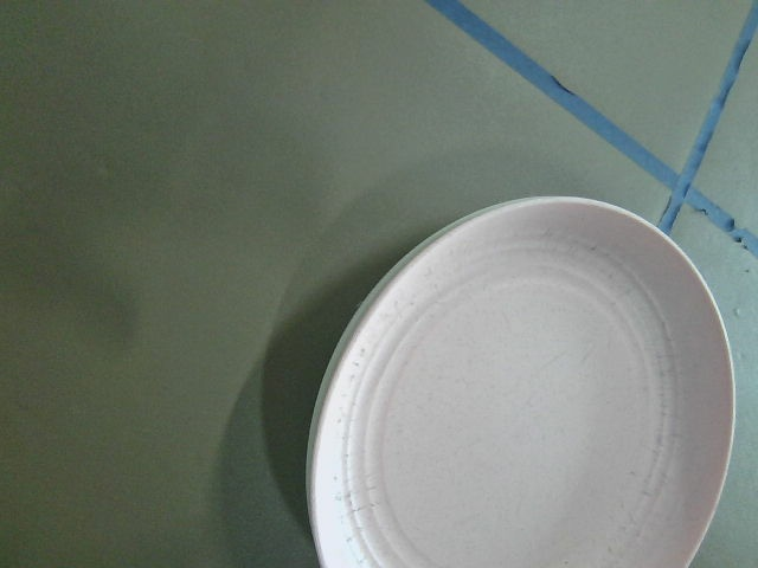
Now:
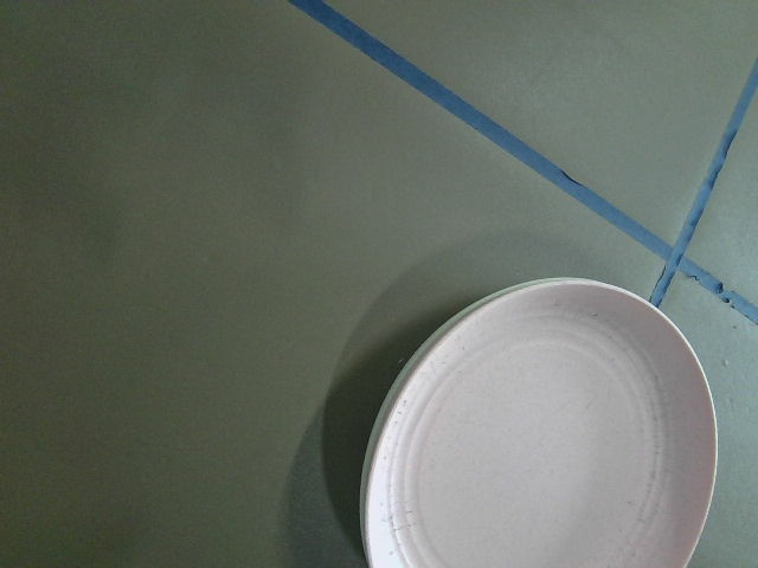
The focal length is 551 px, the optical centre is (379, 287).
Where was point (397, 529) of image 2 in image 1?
[356, 510]
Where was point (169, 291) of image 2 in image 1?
[52, 209]
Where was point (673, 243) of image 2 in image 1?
[679, 170]
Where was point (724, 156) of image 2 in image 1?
[736, 71]
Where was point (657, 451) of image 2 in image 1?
[665, 412]
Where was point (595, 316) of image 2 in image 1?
[593, 249]
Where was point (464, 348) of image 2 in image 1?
[436, 285]
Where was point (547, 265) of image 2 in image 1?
[536, 191]
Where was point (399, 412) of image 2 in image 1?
[356, 364]
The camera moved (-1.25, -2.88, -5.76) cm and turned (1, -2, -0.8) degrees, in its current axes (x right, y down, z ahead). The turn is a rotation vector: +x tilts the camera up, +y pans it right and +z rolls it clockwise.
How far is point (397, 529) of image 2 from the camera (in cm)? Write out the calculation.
In image 1: (356, 510)
Lens distortion: small
Without the rotation = (356, 510) rotated by (-1, 2, 0.8) degrees = (372, 521)
Shift in x = 372 - 397 = -25 px
Pixels from centre = 372 - 379 = -7 px
Depth = (focal length * move right - pixels from centre * move ahead) / shift = (551 * (-1.25) - (-7) * (-5.76)) / (-25) = (-688.75 - 40.32) / (-25) = -729.07 / (-25) = 29.2 cm
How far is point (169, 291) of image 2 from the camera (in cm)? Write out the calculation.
In image 1: (52, 209)
Lens distortion: small
Without the rotation = (52, 209) rotated by (-1, 2, 0.8) degrees = (79, 216)
Shift in x = 79 - 169 = -90 px
Pixels from centre = 79 - 379 = -300 px
Depth = (focal length * move right - pixels from centre * move ahead) / shift = (551 * (-1.25) - (-300) * (-5.76)) / (-90) = (-688.75 - 1728) / (-90) = -2416.75 / (-90) = 26.9 cm
